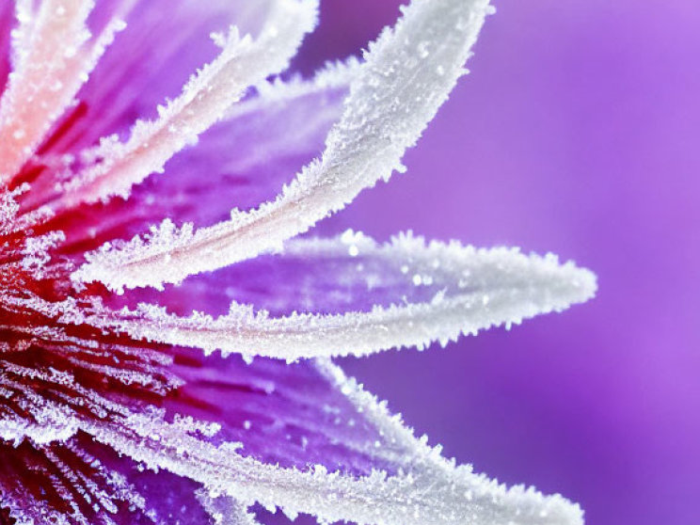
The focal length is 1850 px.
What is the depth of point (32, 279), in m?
0.094
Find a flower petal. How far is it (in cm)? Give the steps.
Location: (369, 297)
Opposite edges: (90, 320), (591, 278)
Span in pixels = √((591 - 90)² + (320 - 278)²) = 503 px
True span ≈ 2.4 cm
Distance from the camera = focal length × true span / span in pixels = 1850 × 2.4 / 503 = 8.8 cm
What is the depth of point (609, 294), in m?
0.096
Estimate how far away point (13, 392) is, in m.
0.096
